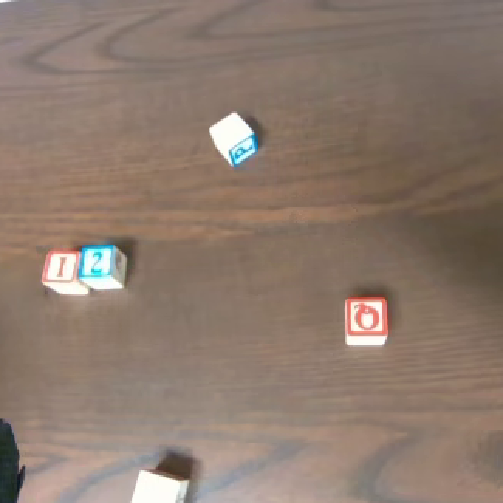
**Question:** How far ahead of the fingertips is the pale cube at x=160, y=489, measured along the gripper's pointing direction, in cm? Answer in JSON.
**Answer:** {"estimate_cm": 18.8}

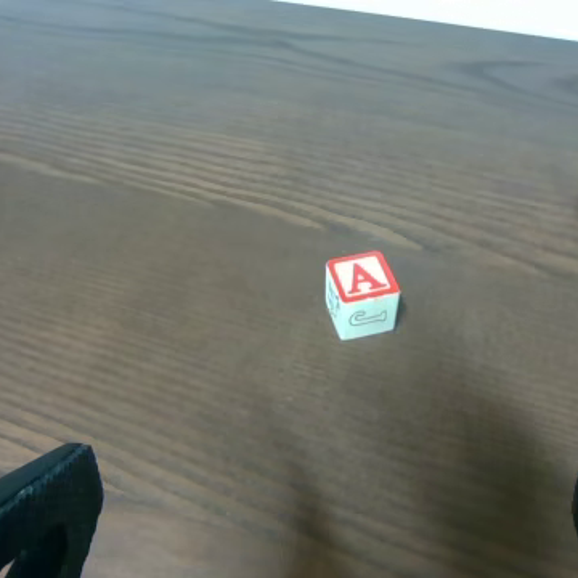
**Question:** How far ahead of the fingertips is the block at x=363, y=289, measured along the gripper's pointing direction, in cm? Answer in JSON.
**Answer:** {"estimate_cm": 15.6}

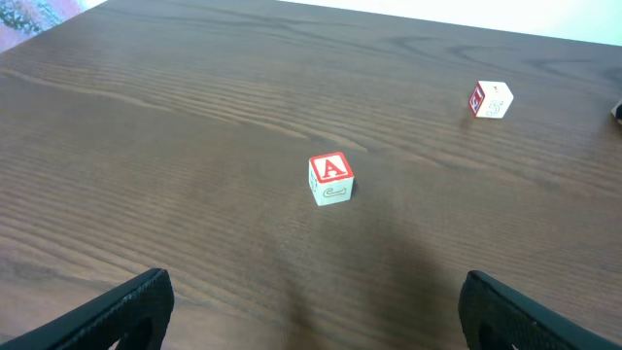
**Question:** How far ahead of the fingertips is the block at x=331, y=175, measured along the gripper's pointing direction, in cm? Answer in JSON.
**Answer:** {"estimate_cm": 15.6}

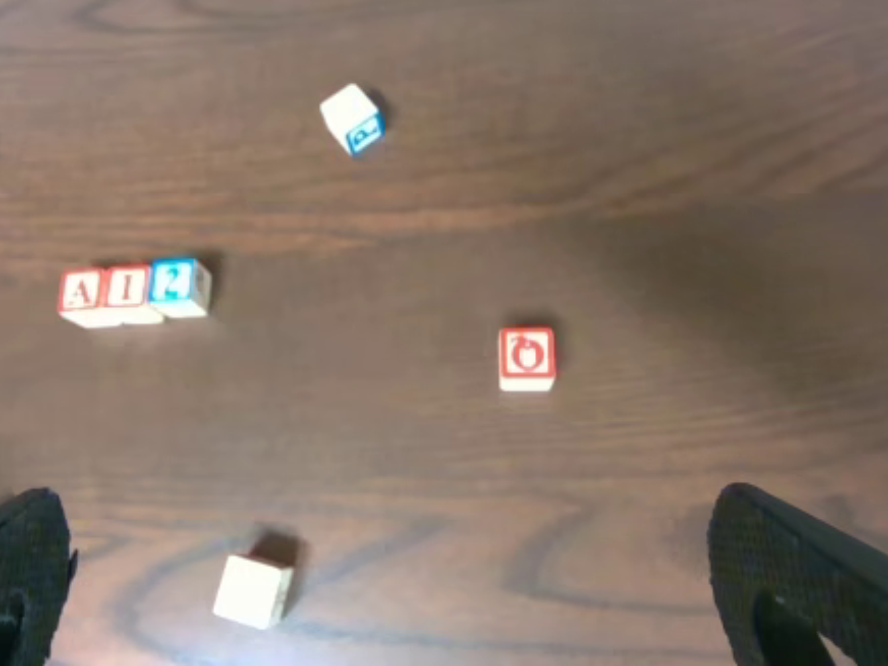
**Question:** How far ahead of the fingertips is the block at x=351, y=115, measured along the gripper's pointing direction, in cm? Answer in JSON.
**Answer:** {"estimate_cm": 38.9}

